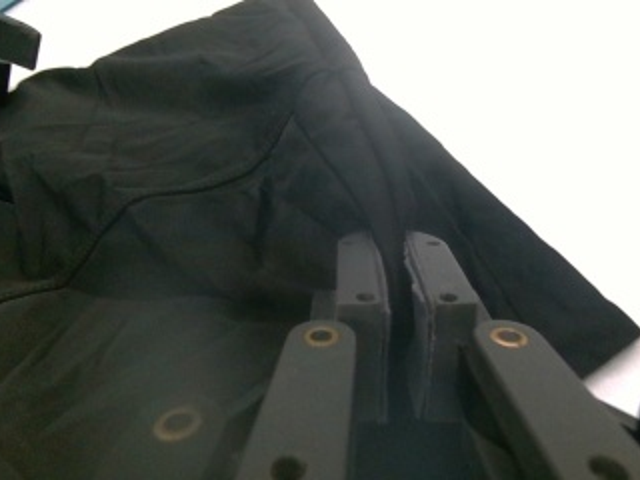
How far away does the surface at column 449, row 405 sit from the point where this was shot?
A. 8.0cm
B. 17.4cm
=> A
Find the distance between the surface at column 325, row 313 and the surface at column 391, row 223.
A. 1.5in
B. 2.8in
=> A
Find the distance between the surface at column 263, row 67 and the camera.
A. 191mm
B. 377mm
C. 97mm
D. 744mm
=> A
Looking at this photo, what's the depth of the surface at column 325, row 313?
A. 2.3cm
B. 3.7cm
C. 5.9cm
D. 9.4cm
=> D
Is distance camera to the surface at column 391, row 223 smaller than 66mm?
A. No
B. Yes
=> A
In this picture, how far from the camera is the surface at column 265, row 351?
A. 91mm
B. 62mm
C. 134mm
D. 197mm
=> C
